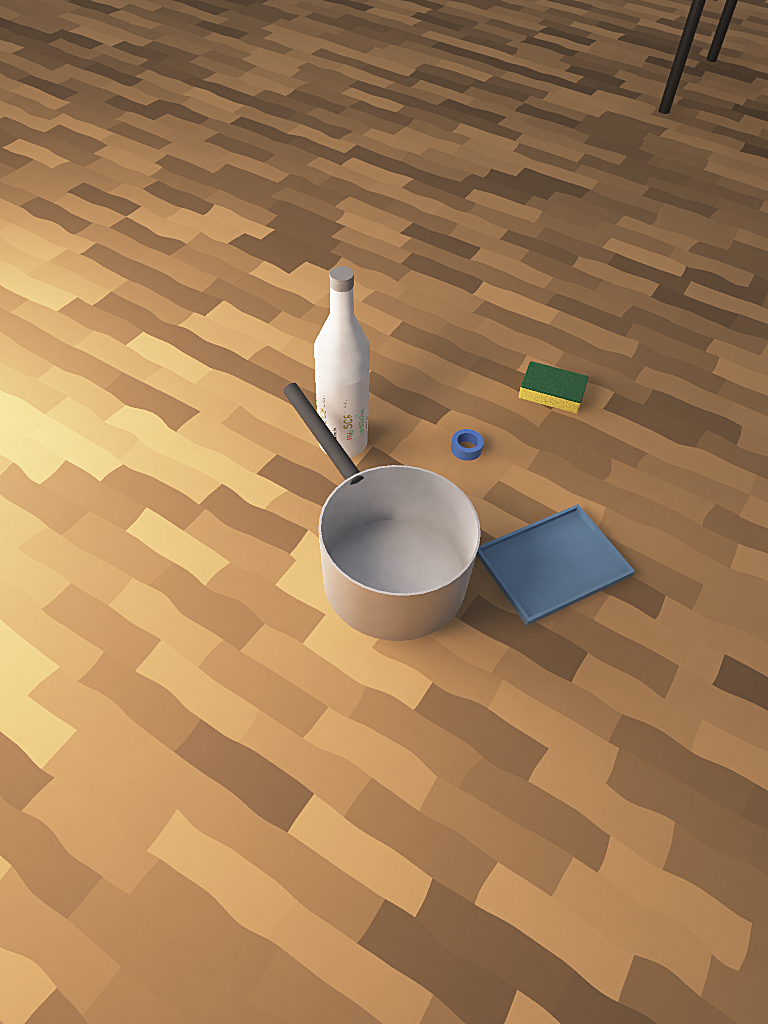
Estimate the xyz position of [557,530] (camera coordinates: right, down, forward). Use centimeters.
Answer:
(24.7, 2.6, 108.9)

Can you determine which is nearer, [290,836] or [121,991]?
[121,991]

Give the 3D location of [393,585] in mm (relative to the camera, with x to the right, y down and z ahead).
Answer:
(13, 98, 1021)

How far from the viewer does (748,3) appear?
238.4 centimetres

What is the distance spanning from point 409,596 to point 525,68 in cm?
175.2

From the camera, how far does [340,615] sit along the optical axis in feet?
3.23

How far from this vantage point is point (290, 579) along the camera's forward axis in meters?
1.02

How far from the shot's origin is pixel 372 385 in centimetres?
126.2

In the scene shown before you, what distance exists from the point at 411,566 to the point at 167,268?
798 mm

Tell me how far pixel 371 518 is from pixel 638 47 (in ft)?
6.05

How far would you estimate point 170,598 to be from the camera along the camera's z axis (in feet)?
3.28

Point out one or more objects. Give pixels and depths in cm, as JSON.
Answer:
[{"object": "sponge", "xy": [553, 387], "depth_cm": 123.2}, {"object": "tray", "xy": [553, 563], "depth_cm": 105.4}]

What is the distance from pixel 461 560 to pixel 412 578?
0.07 metres

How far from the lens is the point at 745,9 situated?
92.60 inches

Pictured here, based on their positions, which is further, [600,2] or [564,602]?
[600,2]

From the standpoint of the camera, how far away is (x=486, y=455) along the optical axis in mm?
1176

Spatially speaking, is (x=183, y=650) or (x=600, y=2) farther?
(x=600, y=2)

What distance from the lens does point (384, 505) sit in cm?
106.1
